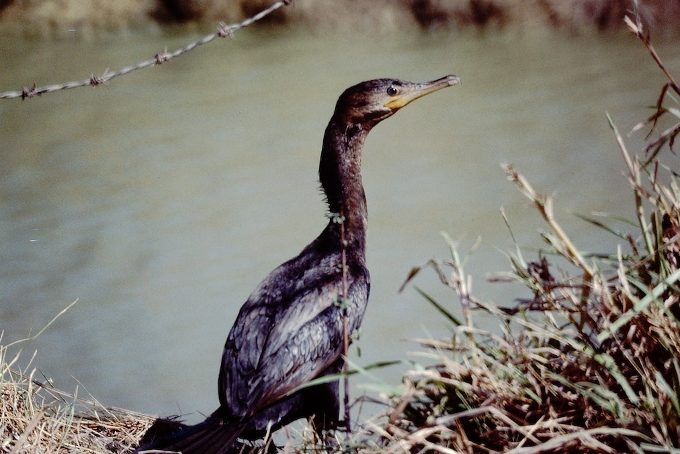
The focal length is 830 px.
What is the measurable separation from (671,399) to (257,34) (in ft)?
8.97

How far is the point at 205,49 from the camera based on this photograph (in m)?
3.98

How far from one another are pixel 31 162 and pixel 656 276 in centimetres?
291

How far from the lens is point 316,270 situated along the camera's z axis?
290cm

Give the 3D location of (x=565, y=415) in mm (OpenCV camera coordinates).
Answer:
(532, 446, 1951)

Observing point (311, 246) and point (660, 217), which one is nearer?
point (660, 217)

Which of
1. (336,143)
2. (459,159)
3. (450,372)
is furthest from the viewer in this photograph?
(459,159)

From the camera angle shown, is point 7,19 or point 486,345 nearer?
point 486,345

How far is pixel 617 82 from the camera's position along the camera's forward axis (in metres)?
3.50

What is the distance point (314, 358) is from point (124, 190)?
4.77ft

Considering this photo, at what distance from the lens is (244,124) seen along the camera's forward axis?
378 cm

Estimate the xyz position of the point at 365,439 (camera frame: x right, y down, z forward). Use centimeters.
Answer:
(6, 53, 206)

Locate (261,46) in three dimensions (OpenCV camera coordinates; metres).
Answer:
(-0.37, -0.85, 3.86)

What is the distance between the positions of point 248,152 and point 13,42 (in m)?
1.28

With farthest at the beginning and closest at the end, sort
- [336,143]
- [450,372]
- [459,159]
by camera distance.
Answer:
[459,159]
[336,143]
[450,372]

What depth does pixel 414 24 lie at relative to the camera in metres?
3.73

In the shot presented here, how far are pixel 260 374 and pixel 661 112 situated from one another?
144 centimetres

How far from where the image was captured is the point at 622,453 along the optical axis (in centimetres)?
179

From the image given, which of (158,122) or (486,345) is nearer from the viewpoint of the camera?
(486,345)

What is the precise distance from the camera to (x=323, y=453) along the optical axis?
2459 millimetres

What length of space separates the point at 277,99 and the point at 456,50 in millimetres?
840

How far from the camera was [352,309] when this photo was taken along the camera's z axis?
2.79 meters

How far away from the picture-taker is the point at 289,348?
271cm
